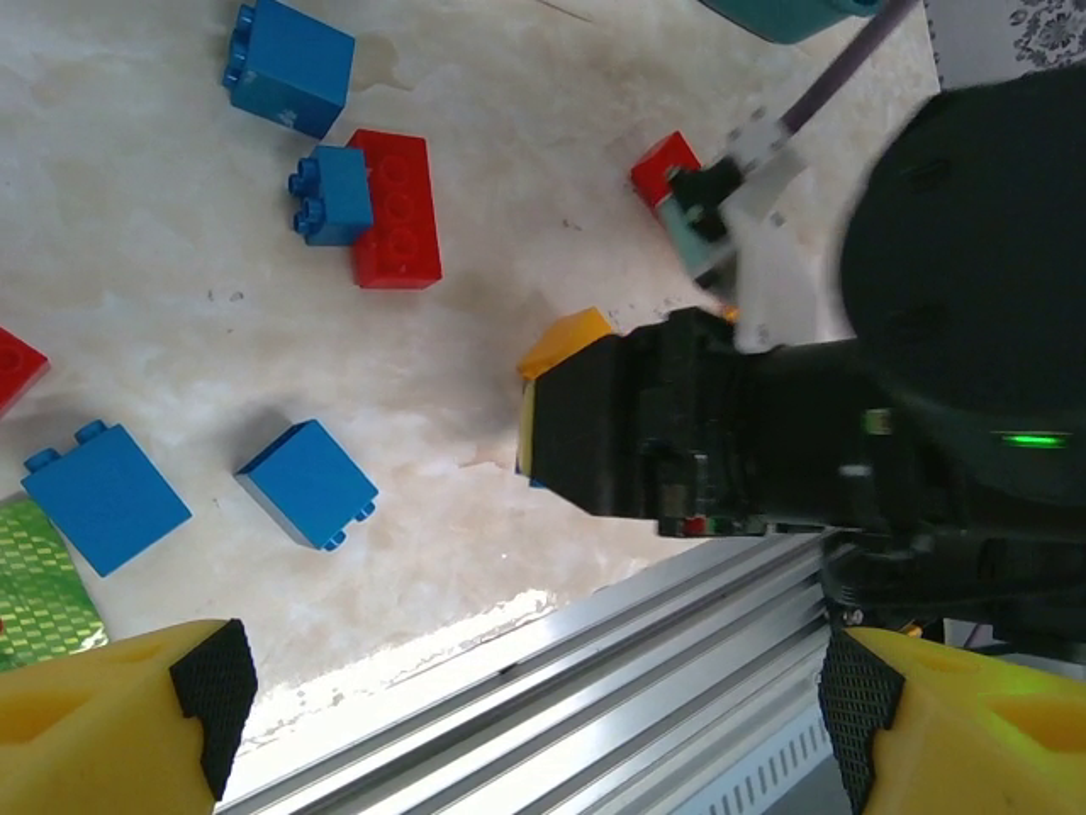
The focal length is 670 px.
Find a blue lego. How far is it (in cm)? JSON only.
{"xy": [104, 493], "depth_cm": 21.0}
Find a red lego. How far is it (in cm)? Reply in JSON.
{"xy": [397, 255], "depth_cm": 28.3}
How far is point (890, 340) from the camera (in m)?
0.11
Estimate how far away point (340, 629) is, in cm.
27.8
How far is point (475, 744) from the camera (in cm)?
30.7
